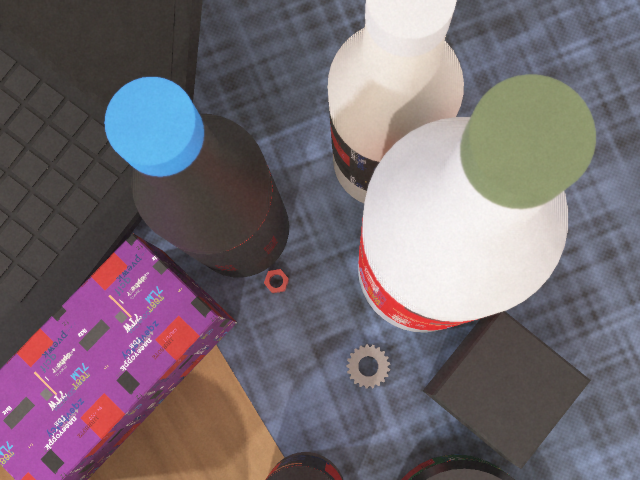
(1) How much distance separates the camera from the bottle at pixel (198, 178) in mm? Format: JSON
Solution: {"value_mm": 312}
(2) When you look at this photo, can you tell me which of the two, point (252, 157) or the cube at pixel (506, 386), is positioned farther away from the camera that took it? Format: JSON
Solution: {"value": "cube at pixel (506, 386)"}
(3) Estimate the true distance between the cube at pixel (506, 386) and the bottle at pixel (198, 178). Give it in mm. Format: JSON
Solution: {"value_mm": 209}
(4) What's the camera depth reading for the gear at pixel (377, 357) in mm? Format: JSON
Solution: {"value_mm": 486}
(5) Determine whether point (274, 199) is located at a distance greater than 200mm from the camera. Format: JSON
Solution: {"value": true}
